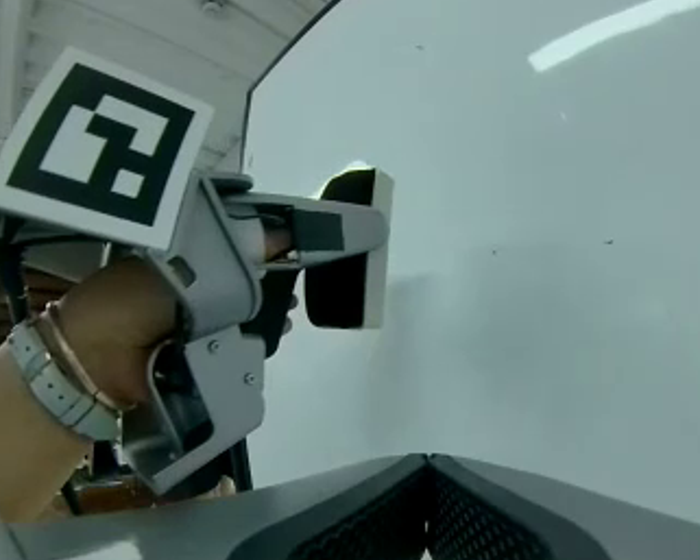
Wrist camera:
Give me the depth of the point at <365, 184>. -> 22.1 cm
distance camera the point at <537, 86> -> 20.4 cm
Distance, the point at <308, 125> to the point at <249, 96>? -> 29.7 cm
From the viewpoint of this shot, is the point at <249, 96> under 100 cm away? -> yes
